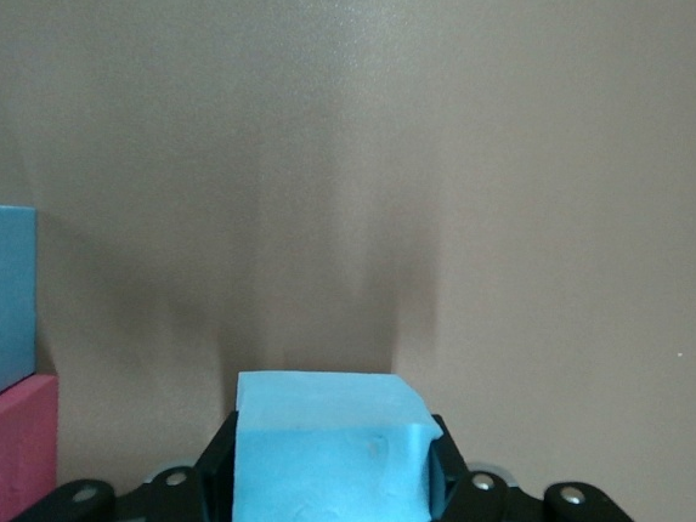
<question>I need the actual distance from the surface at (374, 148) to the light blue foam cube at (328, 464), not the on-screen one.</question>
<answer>Roughly 0.116 m</answer>
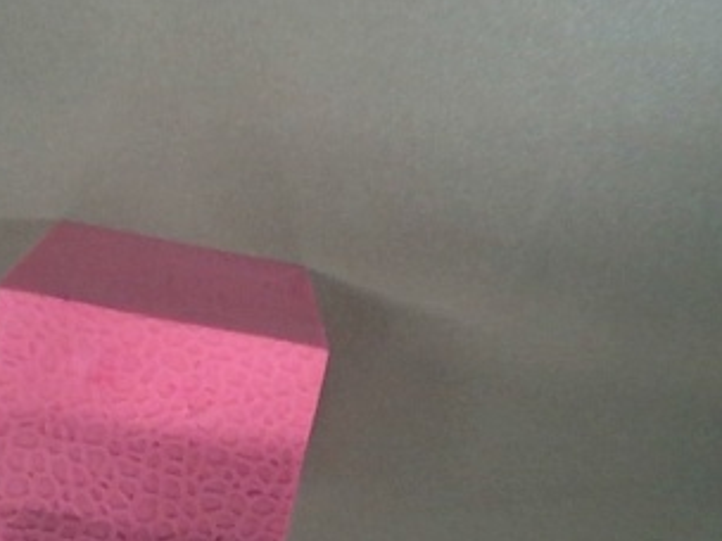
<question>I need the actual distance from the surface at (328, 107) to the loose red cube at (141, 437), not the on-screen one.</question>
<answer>Roughly 0.089 m</answer>
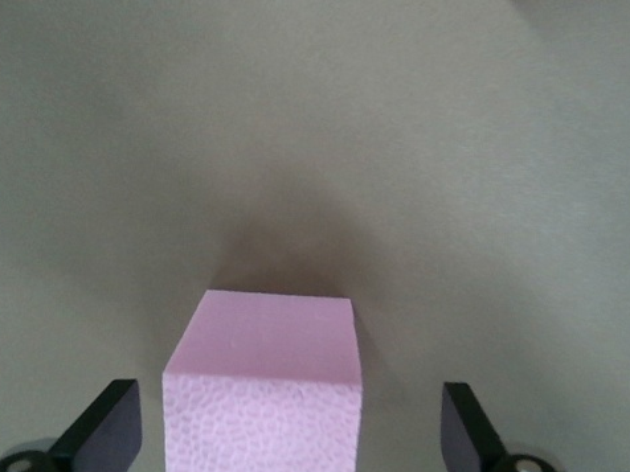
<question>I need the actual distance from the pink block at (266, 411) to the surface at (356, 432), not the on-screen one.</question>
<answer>Roughly 0.027 m</answer>
